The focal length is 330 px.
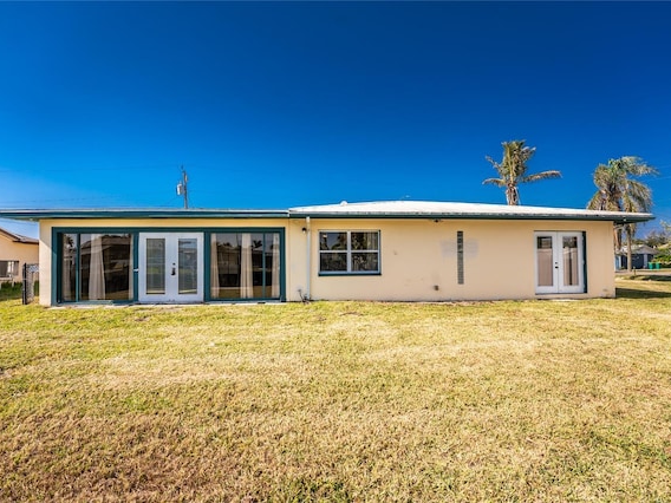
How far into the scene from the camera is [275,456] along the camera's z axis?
2459 millimetres

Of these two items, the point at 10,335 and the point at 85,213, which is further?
the point at 85,213

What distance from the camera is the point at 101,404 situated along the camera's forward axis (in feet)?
10.6

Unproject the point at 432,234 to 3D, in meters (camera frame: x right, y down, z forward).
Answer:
(3.12, -0.55, 10.57)

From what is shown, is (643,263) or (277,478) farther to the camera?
(643,263)

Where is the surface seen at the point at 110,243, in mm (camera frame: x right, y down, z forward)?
(-6797, -232, 9675)

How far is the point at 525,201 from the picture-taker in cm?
2730

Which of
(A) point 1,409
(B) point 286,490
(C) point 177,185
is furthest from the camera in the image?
(C) point 177,185

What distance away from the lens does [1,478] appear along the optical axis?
7.14 ft

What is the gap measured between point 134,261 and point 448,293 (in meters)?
9.78

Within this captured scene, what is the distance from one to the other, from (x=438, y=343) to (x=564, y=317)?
4251mm

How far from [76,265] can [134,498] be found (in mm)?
9960

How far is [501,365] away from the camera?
4435 mm

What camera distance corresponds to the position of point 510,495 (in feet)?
6.84

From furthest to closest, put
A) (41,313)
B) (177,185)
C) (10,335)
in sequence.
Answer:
(177,185) → (41,313) → (10,335)

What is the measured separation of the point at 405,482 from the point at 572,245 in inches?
467

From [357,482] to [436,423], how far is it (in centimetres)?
105

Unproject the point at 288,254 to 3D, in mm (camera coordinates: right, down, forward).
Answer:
(-1457, 91, 10063)

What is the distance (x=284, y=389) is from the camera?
3.64 m

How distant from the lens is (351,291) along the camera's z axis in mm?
10256

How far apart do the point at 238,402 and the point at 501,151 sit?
29490mm

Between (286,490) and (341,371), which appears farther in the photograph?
(341,371)

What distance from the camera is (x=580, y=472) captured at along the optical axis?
2299 mm
